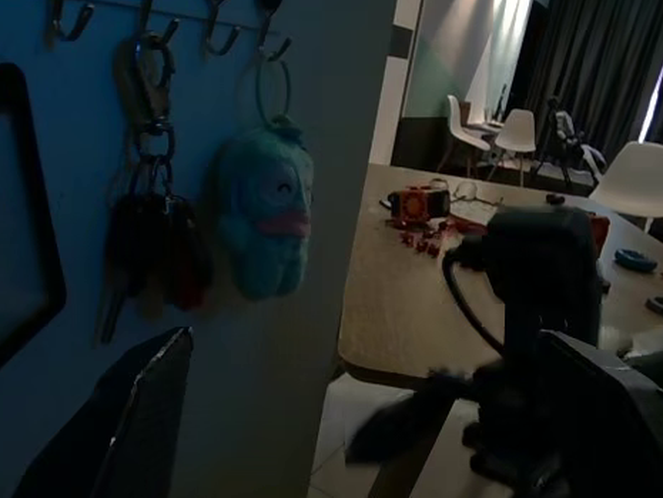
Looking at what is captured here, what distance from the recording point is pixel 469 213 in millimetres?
1047

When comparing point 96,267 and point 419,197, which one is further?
point 419,197

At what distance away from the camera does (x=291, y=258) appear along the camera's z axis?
1.132 feet

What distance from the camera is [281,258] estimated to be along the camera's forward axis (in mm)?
340

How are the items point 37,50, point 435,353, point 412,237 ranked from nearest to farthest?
point 37,50, point 435,353, point 412,237

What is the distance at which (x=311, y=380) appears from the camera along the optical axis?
0.542 metres

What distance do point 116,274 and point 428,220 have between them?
76.5cm

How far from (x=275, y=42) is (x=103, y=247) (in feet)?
0.524

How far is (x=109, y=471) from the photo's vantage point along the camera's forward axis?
0.225 ft

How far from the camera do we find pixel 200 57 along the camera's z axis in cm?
29.1

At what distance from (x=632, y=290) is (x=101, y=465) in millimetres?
955

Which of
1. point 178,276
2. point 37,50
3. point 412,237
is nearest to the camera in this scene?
point 37,50

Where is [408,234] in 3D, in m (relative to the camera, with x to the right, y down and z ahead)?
(0.126, -0.022, 0.942)

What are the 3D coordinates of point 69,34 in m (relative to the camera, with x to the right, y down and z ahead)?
(-0.095, -0.078, 0.214)

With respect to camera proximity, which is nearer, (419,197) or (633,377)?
(633,377)

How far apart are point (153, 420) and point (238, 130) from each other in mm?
275

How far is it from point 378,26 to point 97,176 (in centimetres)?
28.0

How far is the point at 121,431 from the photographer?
0.074 m

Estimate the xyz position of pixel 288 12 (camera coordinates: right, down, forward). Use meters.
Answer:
(-0.025, -0.138, 0.346)

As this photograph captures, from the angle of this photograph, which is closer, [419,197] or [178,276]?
[178,276]

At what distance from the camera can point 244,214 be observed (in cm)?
32.7

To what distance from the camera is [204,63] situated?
0.295 metres

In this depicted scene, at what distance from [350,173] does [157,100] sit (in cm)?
23.9
